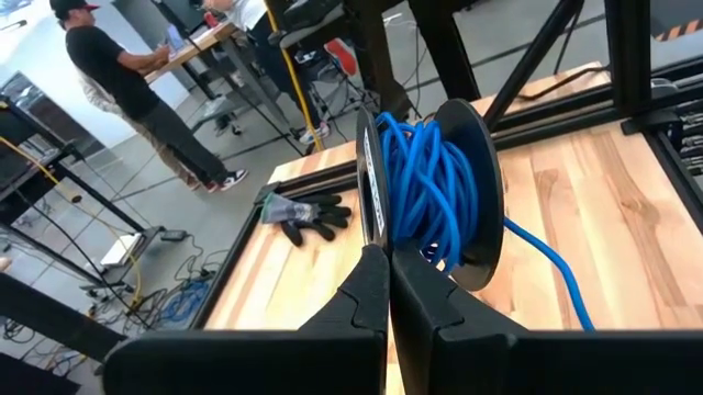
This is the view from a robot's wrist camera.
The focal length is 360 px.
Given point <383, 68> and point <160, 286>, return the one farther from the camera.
point <160, 286>
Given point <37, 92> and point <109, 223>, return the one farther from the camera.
point <37, 92>
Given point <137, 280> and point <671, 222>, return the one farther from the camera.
point <137, 280>
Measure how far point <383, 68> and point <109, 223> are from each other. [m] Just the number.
3.51
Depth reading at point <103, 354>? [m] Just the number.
1.81
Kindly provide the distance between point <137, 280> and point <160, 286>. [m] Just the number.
0.35
